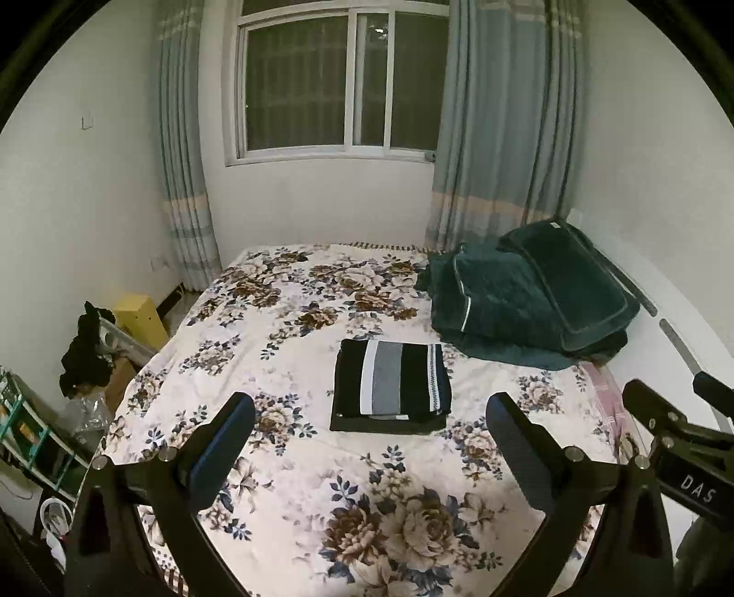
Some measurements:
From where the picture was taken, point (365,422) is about 26.1 inches away.
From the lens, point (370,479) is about 22.7 inches away.
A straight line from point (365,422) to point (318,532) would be 11.9 inches long.
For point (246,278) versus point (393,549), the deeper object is point (246,278).
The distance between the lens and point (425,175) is 58.3 inches.
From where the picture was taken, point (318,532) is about 18.0 inches away.
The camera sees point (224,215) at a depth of 65.9 inches.
